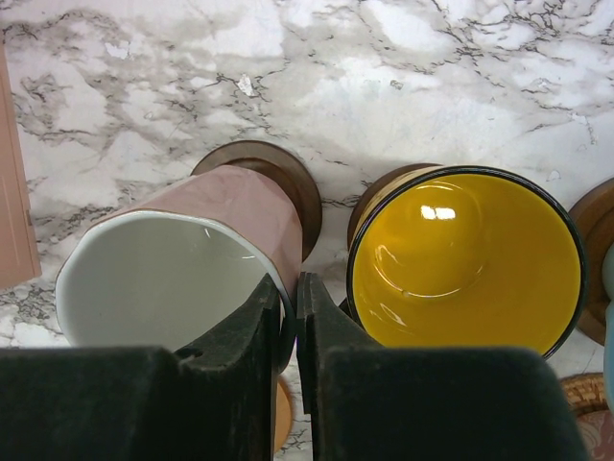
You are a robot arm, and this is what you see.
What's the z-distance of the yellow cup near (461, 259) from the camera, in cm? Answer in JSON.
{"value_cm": 22.2}
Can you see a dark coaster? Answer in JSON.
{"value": true}
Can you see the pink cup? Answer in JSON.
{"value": true}
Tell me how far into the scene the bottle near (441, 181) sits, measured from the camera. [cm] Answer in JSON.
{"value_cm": null}
